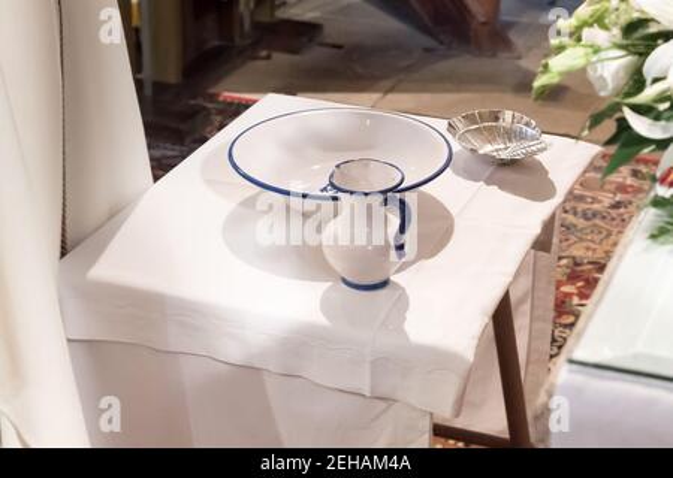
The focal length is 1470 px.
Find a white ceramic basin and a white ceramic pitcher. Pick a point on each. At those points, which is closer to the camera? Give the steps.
White ceramic basin: pixel (334, 144), depth ≈ 233.2 cm
White ceramic pitcher: pixel (367, 223), depth ≈ 196.4 cm
Depths: 196.4 < 233.2
Closer to the camera: white ceramic pitcher
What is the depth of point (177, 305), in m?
2.022
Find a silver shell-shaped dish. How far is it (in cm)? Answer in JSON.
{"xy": [498, 135], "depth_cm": 236.2}
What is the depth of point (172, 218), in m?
2.192
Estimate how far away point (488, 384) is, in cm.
275.4
